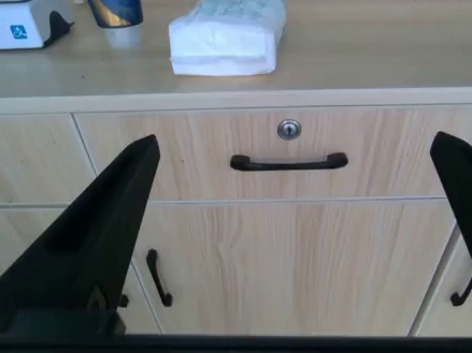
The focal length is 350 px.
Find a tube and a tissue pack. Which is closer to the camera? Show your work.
Tube: pixel (126, 18), depth ≈ 40.0 cm
Tissue pack: pixel (226, 35), depth ≈ 28.0 cm
Comparison: 28.0 < 40.0
Answer: tissue pack
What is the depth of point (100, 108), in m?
0.279
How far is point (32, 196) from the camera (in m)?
0.342
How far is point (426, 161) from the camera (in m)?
0.331
